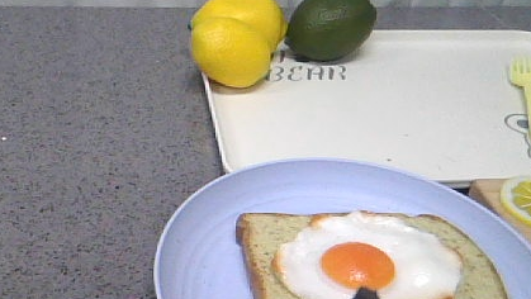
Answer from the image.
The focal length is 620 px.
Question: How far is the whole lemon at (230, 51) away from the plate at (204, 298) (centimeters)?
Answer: 25.4

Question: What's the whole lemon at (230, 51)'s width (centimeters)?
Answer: 6.9

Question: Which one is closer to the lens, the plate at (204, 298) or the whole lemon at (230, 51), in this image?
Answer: plate

